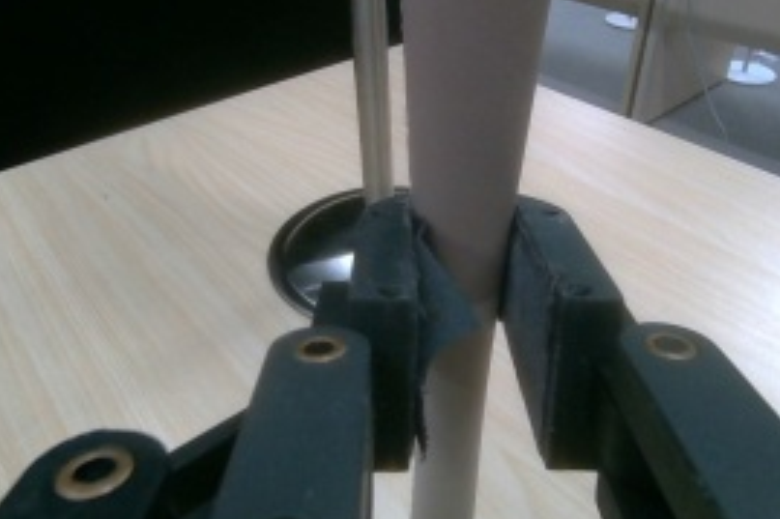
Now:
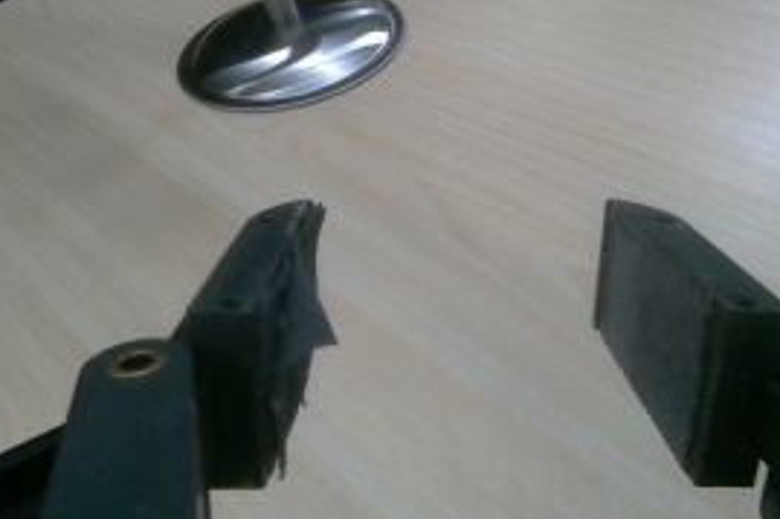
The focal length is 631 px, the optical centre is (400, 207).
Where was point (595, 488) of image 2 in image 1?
out of view
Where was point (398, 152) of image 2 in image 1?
[485, 409]
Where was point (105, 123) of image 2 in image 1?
[192, 305]
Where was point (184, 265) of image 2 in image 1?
hidden
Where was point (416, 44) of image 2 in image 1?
hidden
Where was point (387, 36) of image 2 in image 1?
hidden
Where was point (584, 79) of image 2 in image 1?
hidden
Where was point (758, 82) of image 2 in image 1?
out of view
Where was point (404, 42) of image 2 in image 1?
hidden
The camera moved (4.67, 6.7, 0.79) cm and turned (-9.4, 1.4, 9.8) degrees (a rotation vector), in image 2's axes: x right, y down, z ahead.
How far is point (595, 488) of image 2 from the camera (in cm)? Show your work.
In image 1: out of view, so can't triangulate
Estimated depth ≈ 19.0 cm
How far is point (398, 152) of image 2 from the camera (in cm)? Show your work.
In image 1: (485, 409)
Lens distortion: small
With the camera's turn undone = (485, 409) rotated by (9.4, -1.4, -9.8) degrees = (490, 284)
Parallax in y = 284 - 152 = 132 px
Pixels from centre = 284 - 207 = 77 px
Depth = (focal length * move down - pixels from centre * move ahead) / parallax = (631 * 6.7 - 77 * 0.79) / 132 = (4227.7 - 60.83) / 132 = 4166.87 / 132 = 31.6 cm
